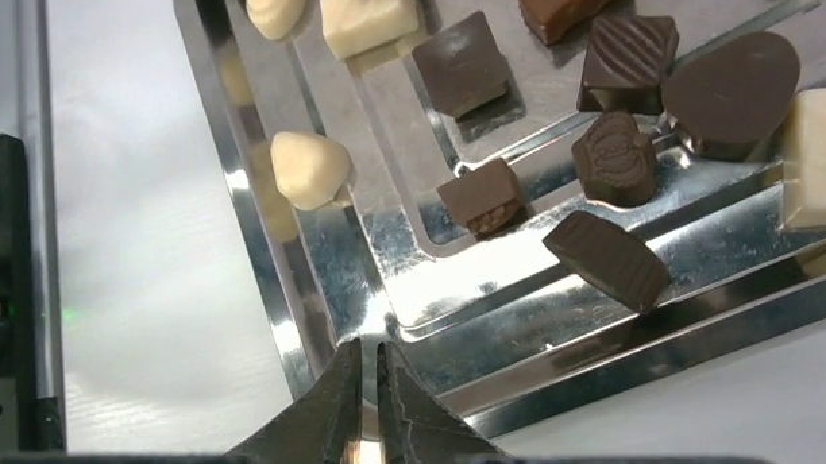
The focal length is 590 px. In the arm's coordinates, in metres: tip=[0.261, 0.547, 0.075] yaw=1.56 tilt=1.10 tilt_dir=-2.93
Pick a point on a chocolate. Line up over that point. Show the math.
Chocolate: at (728, 92)
Going straight down, the gripper lands at: (439, 360)
Gap right in the image ≈ 0.092 m
Gap up in the image ≈ 0.070 m
Image right, in the arm's axes = (cos(yaw), sin(yaw)) = (cos(1.56), sin(1.56)) = (0.011, 1.000)
Image up, in the arm's axes = (-sin(yaw), cos(yaw)) = (-1.000, 0.011)
Move = gap right × image right + gap up × image up = 0.092 × (0.011, 1.000) + 0.070 × (-1.000, 0.011) = (-0.069, 0.093) m
New position = tip + move = (0.261, 0.547) + (-0.069, 0.093) = (0.192, 0.640) m
Length of the move = √((-0.069)² + 0.093²) = 0.116 m
Lined up already (within 0.02 m)? 0.116 ≥ 0.02, so no
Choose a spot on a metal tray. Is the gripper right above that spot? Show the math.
Metal tray: at (517, 339)
Going straight down, the gripper lands at: (439, 360)
Gap right in the image ≈ 0.028 m
Gap up in the image ≈ 0.006 m
Image right, in the arm's axes = (cos(yaw), sin(yaw)) = (cos(1.56), sin(1.56)) = (0.011, 1.000)
Image up, in the arm's axes = (-sin(yaw), cos(yaw)) = (-1.000, 0.011)
Move = gap right × image right + gap up × image up = 0.028 × (0.011, 1.000) + 0.006 × (-1.000, 0.011) = (-0.006, 0.028) m
New position = tip + move = (0.261, 0.547) + (-0.006, 0.028) = (0.255, 0.575) m
Length of the move = √((-0.006)² + 0.028²) = 0.029 m
Lined up (within 0.02 m)? 0.029 ≥ 0.02, so no
